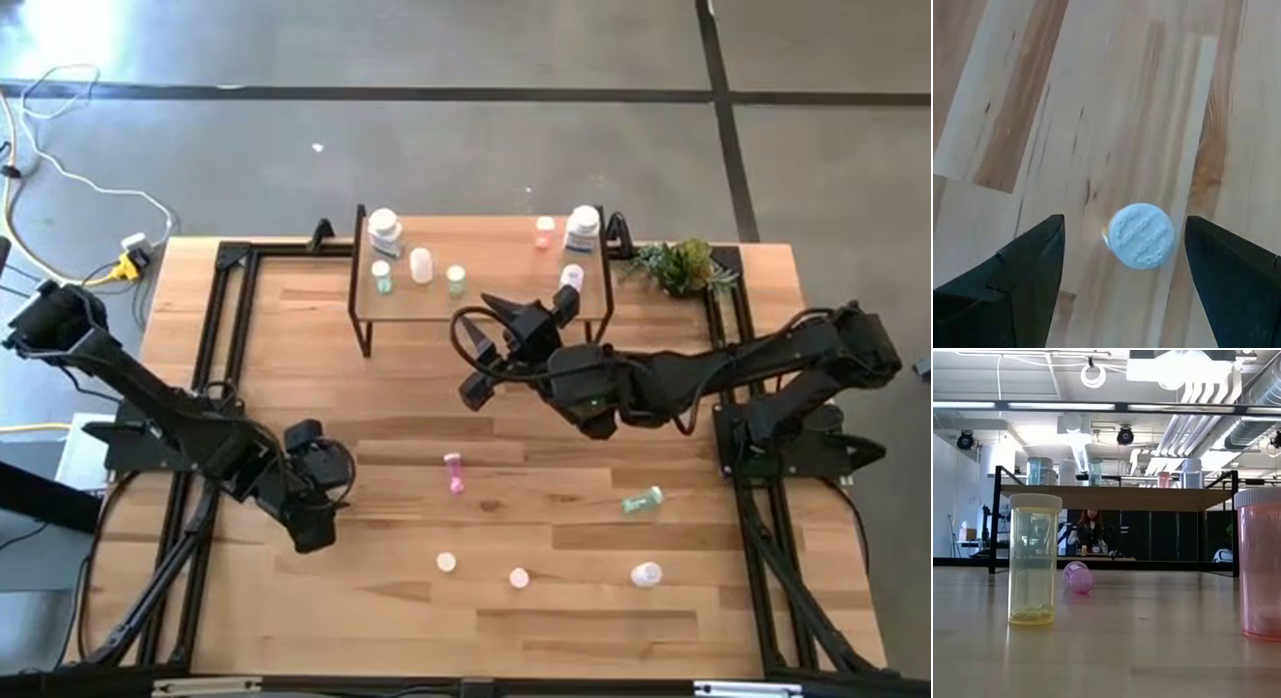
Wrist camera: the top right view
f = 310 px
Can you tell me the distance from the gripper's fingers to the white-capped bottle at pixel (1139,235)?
2.4 centimetres
